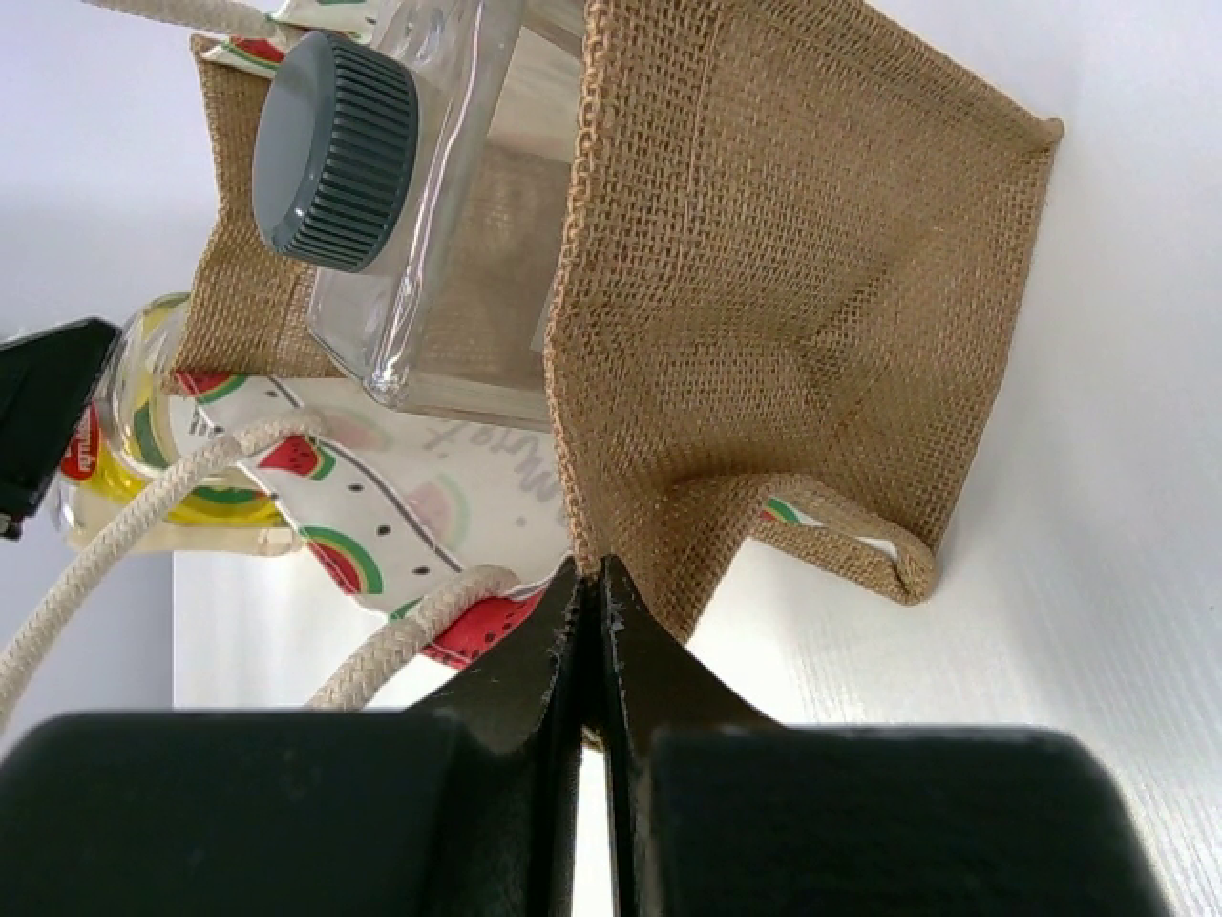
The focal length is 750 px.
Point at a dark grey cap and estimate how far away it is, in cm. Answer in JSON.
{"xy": [340, 115], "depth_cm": 11.3}
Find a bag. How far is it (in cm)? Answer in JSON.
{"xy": [804, 199], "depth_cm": 15.1}
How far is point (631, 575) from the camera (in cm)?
14.4
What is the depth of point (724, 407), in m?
0.161
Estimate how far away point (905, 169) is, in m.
0.171
